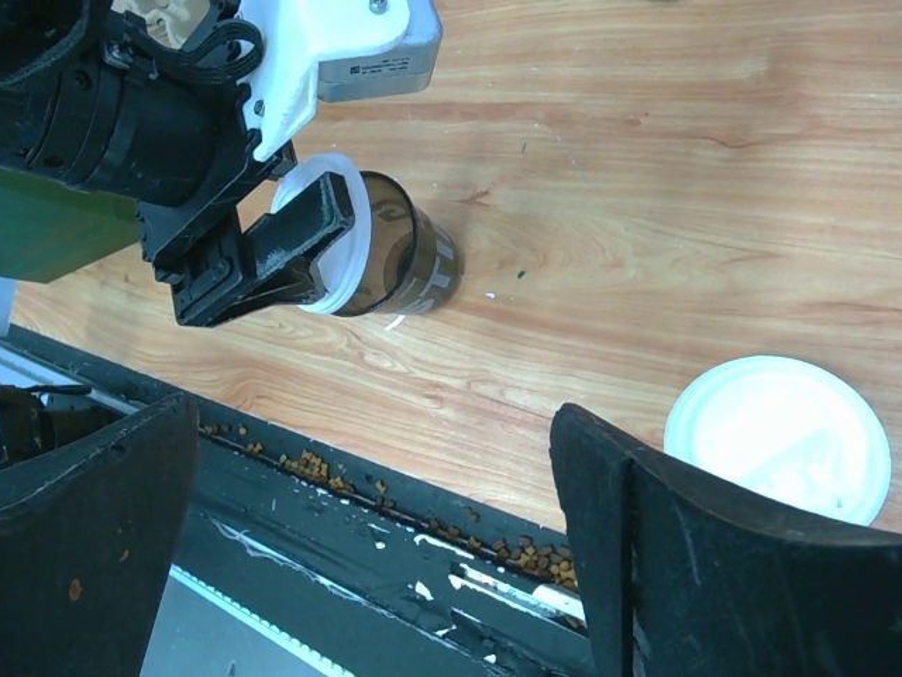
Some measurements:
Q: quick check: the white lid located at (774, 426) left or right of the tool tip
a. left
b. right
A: b
